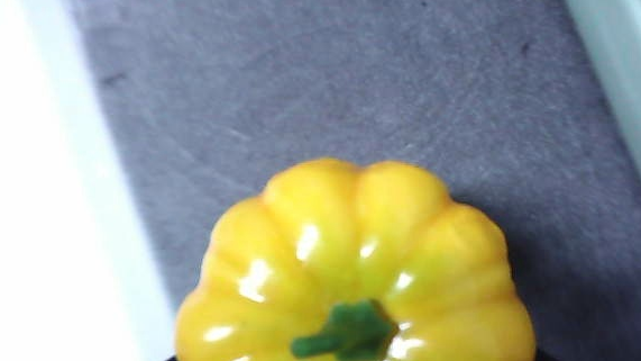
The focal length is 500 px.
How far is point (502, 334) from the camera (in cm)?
9.4
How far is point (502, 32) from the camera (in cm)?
16.4
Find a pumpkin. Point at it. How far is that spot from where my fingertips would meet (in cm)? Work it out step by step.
Where the fingertips would meet: pixel (359, 360), depth ≈ 12.3 cm
Pumpkin: pixel (354, 330), depth ≈ 9.3 cm
Forward = object depth − fingertip depth = 9.3 − 12.3 = -3.0 cm
Right of the fingertips ≈ -0.1 cm
Down from the fingertips ≈ -1.3 cm
Distance = √(forward² + right² + down²) = √((-3.0)² + (-0.1)² + (-1.3)²) = 3.3 cm
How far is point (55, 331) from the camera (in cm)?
17.7
